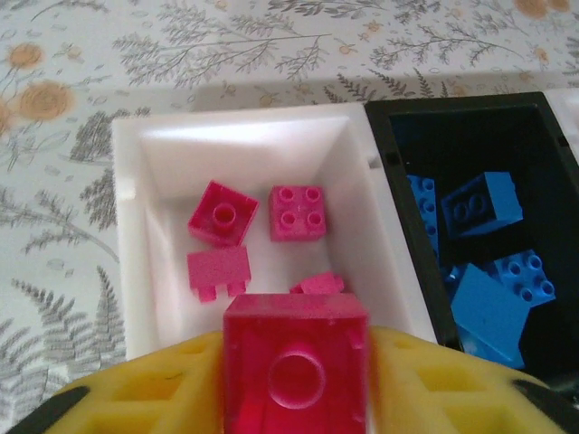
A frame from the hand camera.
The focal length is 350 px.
1. Can you tell whether the blue brick at (487, 311) is broader than 2cm? True or false?
true
2. Guess how far the blue lego at (483, 207) is from the lens. Tell me briefly.
Around 21.9cm.
3. To pick up the pink brick at (296, 207), how wide is it across? Tell me briefly.
I'd say 3.3cm.
